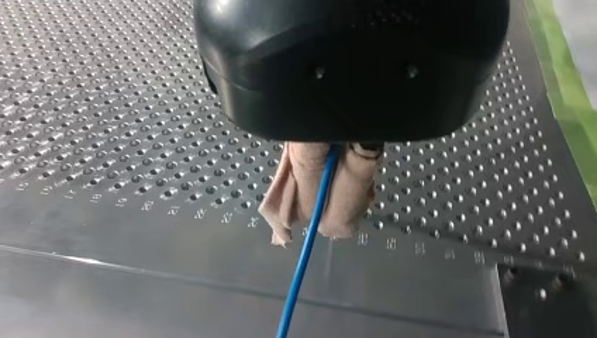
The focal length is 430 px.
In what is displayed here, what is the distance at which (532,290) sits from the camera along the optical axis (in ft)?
0.891

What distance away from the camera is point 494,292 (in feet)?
0.903

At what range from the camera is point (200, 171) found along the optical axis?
1.129 ft

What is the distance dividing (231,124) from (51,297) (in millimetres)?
198

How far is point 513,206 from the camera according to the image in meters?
0.331

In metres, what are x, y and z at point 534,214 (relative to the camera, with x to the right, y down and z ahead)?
(0.174, 0.025, 0.324)

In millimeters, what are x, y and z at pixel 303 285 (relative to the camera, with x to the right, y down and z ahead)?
(0, 66, 274)

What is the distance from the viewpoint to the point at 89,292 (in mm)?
265

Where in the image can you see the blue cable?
(300, 273)

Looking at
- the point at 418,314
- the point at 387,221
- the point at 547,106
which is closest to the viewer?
the point at 418,314

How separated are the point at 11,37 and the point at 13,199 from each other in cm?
27.3

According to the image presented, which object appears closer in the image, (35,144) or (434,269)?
(434,269)

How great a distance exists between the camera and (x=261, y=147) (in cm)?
36.7

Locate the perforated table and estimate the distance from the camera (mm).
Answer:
(106, 106), 401 mm

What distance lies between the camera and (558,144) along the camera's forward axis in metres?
0.384

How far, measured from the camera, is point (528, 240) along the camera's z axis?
30.6 centimetres

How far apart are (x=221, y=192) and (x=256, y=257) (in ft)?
0.219

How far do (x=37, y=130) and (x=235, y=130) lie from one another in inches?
6.69

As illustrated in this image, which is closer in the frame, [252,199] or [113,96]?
[252,199]
